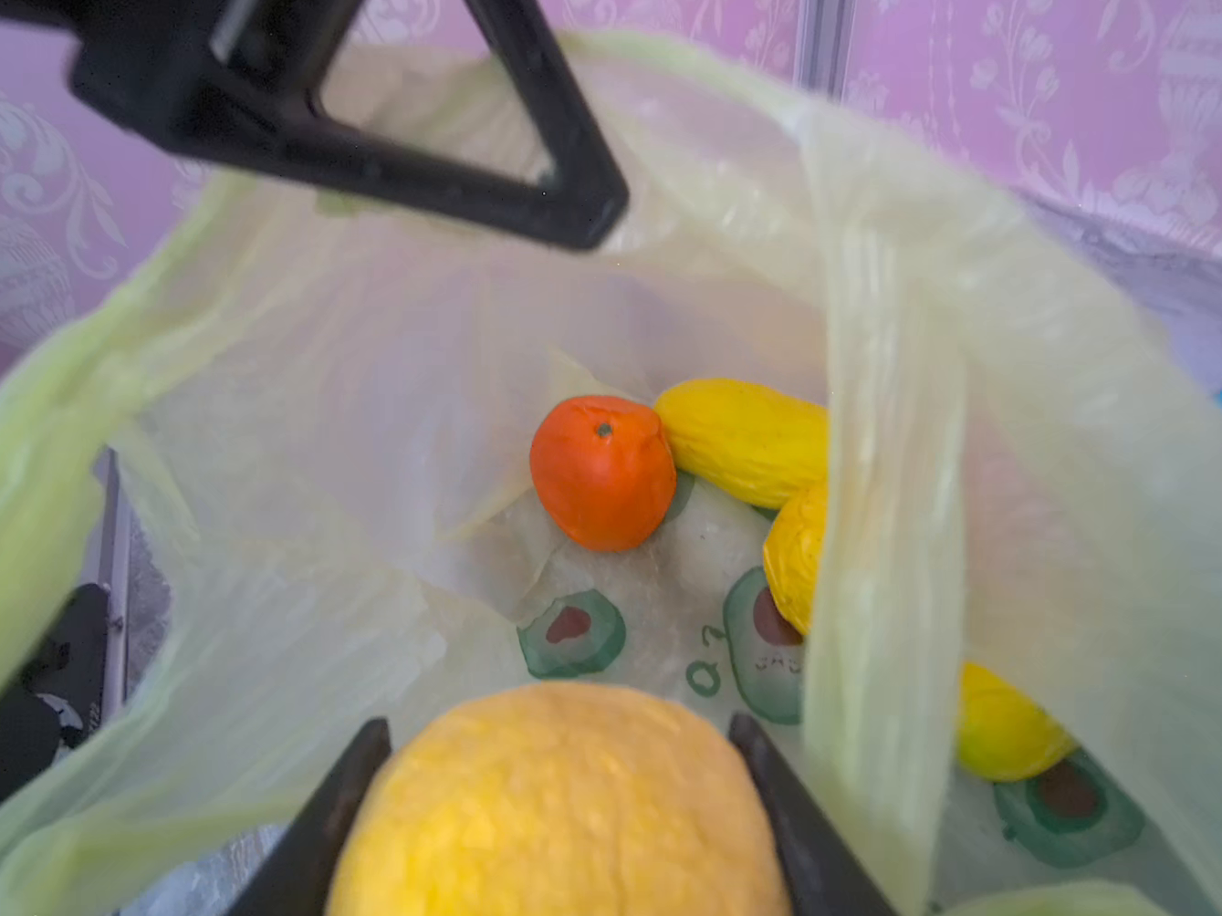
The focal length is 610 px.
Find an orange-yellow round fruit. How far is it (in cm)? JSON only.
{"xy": [563, 824], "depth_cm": 6.1}
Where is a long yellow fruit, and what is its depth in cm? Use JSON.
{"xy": [746, 436], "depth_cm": 30.9}
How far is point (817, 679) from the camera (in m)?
0.09
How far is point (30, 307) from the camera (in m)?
0.46
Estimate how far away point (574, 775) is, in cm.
6.5
